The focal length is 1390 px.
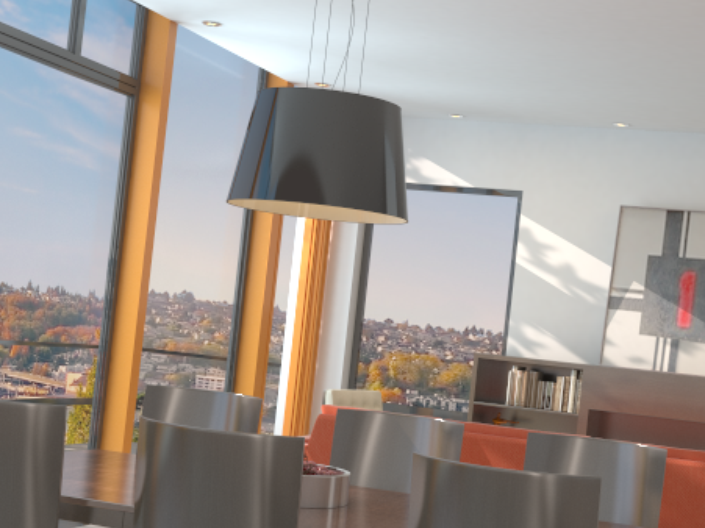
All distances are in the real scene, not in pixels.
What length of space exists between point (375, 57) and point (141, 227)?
202cm

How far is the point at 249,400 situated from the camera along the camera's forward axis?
16.8 feet

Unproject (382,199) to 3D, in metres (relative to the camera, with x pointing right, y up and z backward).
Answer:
(0.09, 0.19, -4.12)

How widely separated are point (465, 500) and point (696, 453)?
353 cm

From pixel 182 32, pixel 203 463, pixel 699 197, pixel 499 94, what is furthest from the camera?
pixel 699 197

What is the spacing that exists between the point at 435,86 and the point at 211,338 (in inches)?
101

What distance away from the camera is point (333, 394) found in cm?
932

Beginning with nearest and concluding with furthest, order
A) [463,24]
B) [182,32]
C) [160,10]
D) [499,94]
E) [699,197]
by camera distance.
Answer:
[463,24] → [160,10] → [182,32] → [499,94] → [699,197]

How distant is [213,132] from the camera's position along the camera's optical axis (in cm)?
1036

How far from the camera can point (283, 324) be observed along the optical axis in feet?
38.2

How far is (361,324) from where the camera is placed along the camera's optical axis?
40.3ft

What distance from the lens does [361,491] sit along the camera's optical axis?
466cm

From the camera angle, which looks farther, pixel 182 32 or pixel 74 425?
pixel 182 32

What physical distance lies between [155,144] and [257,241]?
2.01 meters

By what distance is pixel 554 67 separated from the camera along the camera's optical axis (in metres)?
9.34

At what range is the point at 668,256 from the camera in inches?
437

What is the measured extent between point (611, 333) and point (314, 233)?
107 inches

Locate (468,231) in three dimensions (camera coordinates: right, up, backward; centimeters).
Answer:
(100, 28, -1200)

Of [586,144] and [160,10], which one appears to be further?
[586,144]

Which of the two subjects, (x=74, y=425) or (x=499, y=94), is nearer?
(x=74, y=425)

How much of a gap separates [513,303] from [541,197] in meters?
0.93

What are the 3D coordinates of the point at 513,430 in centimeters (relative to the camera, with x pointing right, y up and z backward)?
(80, -82, -680)

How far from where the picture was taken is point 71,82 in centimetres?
854
